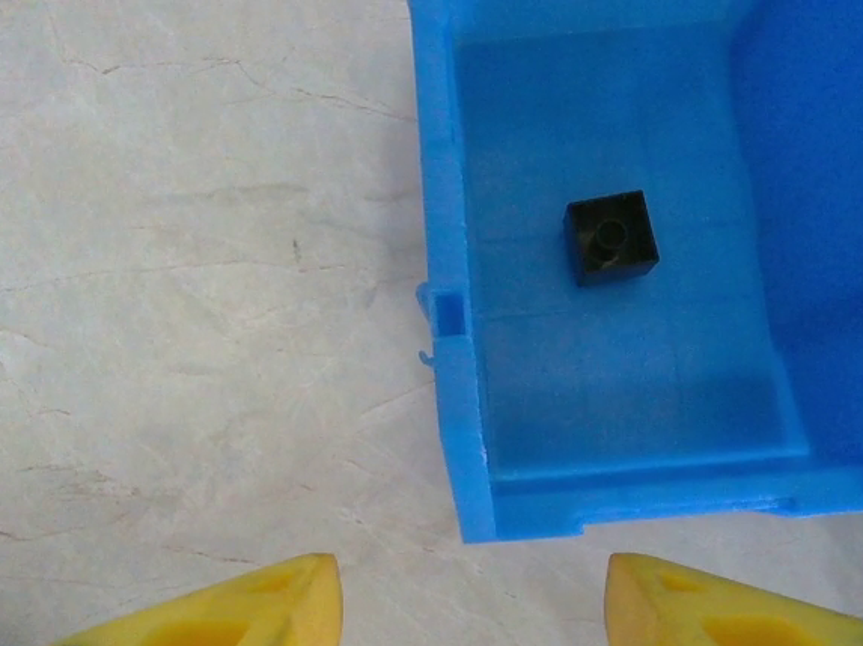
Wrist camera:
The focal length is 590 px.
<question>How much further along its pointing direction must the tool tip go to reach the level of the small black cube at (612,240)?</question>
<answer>17.5 cm</answer>
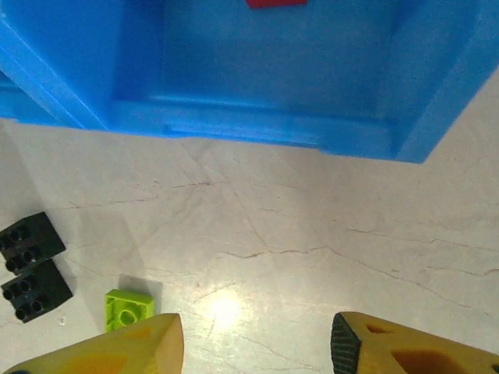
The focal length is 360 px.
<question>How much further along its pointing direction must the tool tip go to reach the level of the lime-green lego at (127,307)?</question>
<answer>11.6 cm</answer>
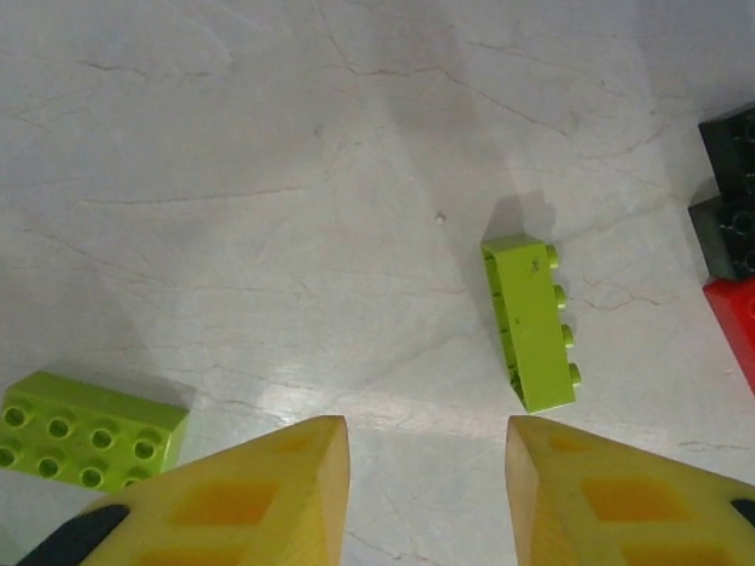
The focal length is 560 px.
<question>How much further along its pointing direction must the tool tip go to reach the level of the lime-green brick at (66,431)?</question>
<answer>8.8 cm</answer>
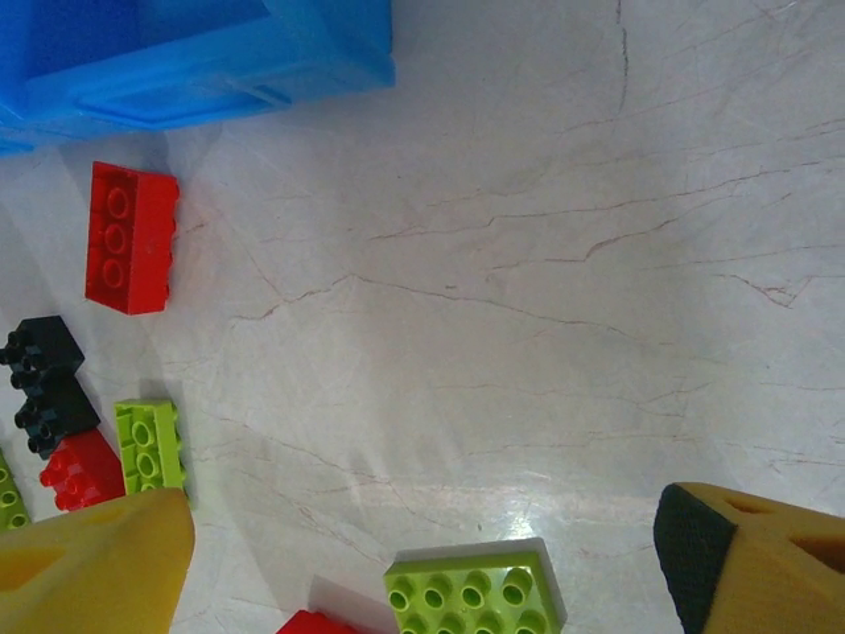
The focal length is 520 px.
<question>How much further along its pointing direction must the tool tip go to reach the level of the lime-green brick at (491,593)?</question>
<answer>5.8 cm</answer>
